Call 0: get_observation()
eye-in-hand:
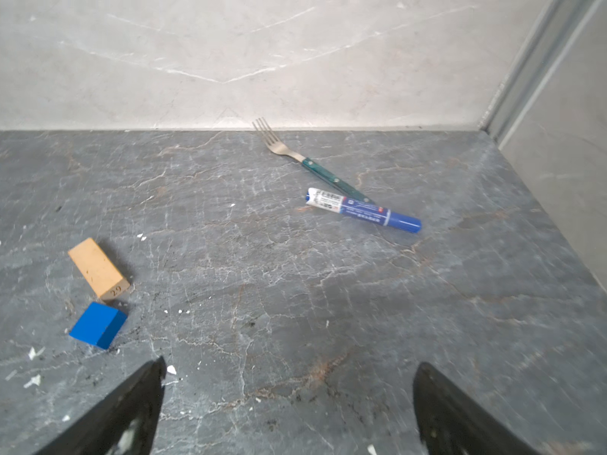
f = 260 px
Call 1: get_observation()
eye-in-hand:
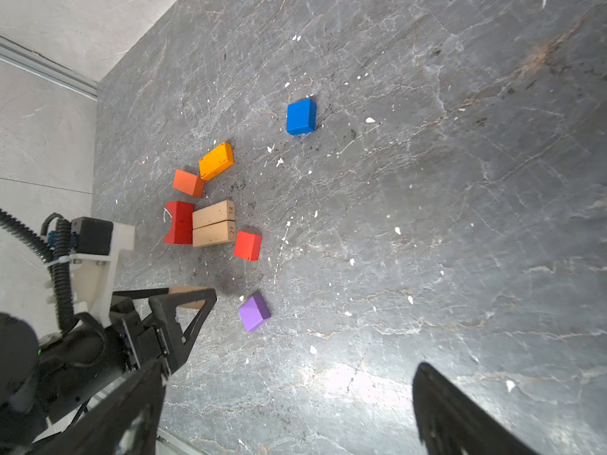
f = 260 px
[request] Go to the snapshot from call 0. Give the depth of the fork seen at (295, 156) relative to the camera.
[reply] Around 14.5 inches
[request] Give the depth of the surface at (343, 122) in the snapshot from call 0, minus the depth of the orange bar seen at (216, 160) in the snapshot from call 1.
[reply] 3.8 inches
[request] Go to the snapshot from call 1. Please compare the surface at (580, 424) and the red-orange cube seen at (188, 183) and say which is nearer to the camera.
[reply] The surface at (580, 424)
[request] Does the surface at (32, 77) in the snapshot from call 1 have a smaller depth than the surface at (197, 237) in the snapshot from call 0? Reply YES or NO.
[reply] NO
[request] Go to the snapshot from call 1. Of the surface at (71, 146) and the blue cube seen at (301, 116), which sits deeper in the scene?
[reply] The surface at (71, 146)
